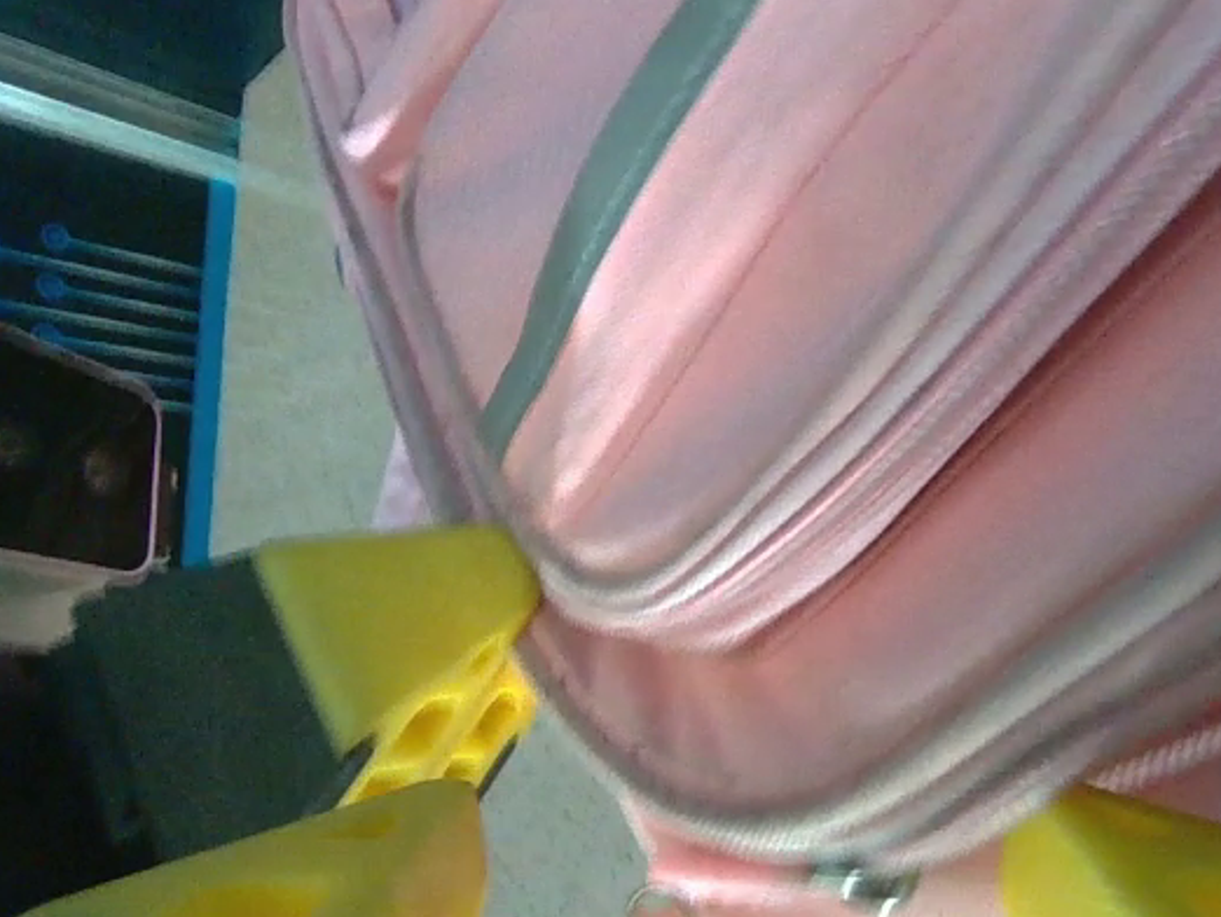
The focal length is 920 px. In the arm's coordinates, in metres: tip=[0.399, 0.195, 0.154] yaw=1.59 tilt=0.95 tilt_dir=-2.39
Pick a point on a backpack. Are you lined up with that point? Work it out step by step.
Backpack: pixel (871, 454)
Where the gripper would land if lowered straight down: (811, 812)
Error right in the picture ≈ 0.010 m
Error up in the picture ≈ 0.039 m
Picture right, in the arm's axes = (cos(yaw), sin(yaw)) = (cos(1.59), sin(1.59)) = (-0.019, 1.000)
Picture up, in the arm's axes = (-sin(yaw), cos(yaw)) = (-1.000, -0.019)
Move = error right · picture right + error up · picture up = 0.010 · (-0.019, 1.000) + 0.039 · (-1.000, -0.019) = (-0.039, 0.009) m
New position = tip + move = (0.399, 0.195) + (-0.039, 0.009) = (0.360, 0.204) m
Distance to move = √((-0.039)² + 0.009²) = 0.040 m
Lined up (within 0.02 m)? 0.040 ≥ 0.02, so no
